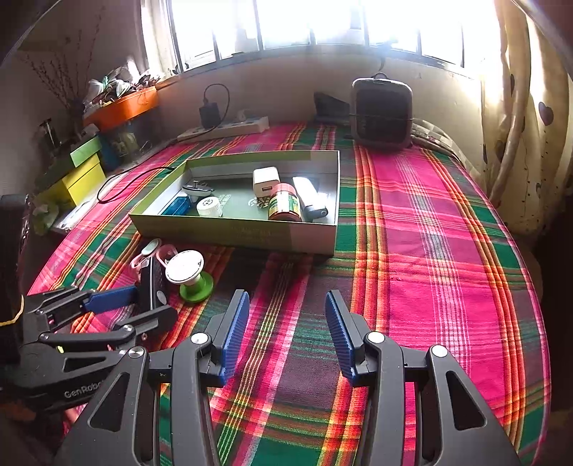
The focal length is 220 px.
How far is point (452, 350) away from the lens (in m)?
0.110

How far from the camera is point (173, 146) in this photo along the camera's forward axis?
55.2 cm

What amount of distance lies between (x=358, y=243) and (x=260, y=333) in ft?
0.388

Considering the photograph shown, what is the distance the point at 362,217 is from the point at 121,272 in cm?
28.1

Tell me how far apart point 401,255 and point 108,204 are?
1.669 ft

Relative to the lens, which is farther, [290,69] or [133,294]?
[290,69]

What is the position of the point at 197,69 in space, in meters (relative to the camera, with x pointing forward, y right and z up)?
(0.481, -0.266, 0.521)

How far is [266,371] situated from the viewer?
4.96 inches

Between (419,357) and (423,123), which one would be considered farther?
(423,123)

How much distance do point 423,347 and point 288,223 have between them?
5.57 inches

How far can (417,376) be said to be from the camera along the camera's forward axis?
0.197 ft

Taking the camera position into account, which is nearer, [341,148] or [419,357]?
[419,357]

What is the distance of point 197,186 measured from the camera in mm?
276

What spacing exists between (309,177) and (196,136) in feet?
1.323

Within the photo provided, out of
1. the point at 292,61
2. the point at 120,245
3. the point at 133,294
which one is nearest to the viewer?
the point at 133,294

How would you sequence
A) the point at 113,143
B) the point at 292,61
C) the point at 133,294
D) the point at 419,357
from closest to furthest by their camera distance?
1. the point at 419,357
2. the point at 133,294
3. the point at 292,61
4. the point at 113,143

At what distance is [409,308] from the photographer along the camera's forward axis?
143mm

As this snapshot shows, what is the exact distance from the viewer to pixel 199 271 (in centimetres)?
15.6

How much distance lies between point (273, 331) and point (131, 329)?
0.097 meters

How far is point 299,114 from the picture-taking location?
532mm

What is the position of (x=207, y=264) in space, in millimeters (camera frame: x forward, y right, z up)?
(201, -74, -23)

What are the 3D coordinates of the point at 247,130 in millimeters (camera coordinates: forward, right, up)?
(485, -92, 269)

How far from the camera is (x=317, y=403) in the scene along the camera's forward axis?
0.107 meters
